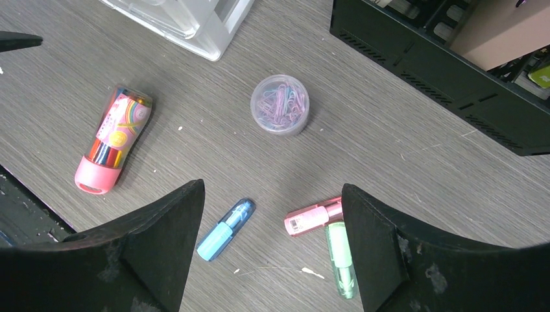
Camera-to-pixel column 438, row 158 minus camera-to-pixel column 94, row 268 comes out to 9.9 in.
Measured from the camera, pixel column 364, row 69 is 12.8 in away.
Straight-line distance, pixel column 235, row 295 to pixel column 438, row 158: 11.1 in.
